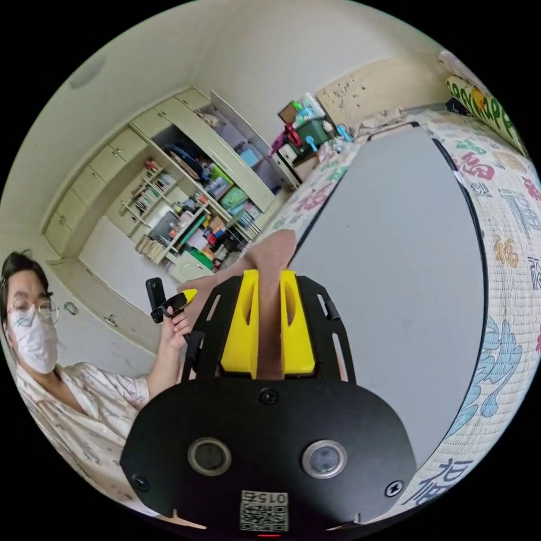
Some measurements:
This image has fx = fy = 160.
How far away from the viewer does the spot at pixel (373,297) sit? The depth is 22.9 cm.
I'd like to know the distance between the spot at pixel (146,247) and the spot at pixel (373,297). I'd say 246.5 cm.
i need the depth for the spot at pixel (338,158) Approximately 90.3 cm.
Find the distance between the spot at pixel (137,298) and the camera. 215.7 cm or so.
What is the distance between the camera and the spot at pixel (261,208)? The camera is 256.4 cm from the spot at pixel (261,208).
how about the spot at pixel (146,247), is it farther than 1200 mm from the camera yes
